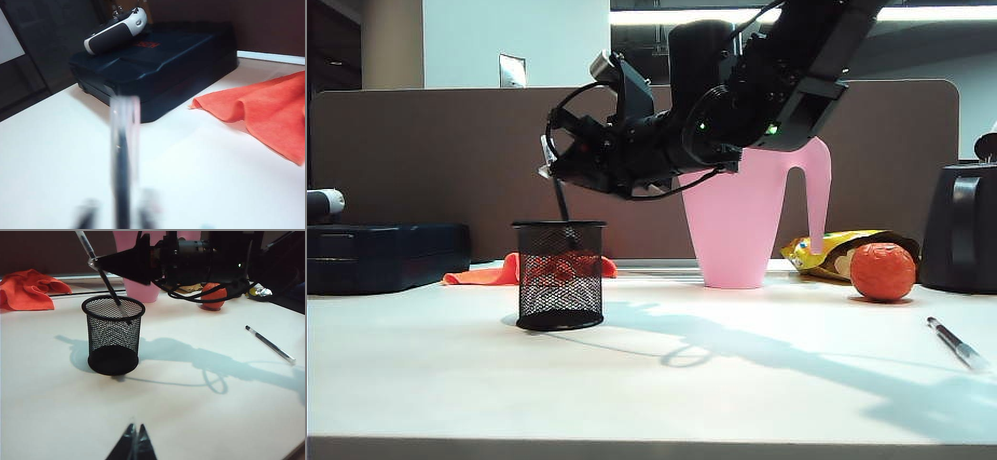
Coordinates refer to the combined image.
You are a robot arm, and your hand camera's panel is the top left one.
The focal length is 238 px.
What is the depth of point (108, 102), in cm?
53.4
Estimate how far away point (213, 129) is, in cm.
36.6
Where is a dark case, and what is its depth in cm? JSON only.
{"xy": [163, 58], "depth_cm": 42.6}
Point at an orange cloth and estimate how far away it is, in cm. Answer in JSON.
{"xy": [268, 109], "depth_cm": 33.5}
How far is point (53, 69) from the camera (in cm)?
266.2
